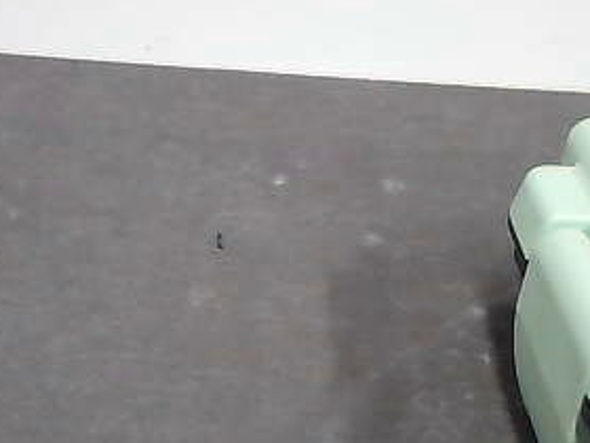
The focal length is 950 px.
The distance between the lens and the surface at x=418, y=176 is 55.4 centimetres.
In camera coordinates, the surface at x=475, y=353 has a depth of 38.9 centimetres.
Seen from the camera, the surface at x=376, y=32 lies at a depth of 70.9 centimetres.
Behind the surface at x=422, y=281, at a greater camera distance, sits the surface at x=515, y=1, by 26.0 centimetres.
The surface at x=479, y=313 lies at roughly 41.7 centimetres from the camera.
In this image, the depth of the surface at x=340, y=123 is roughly 62.8 centimetres.
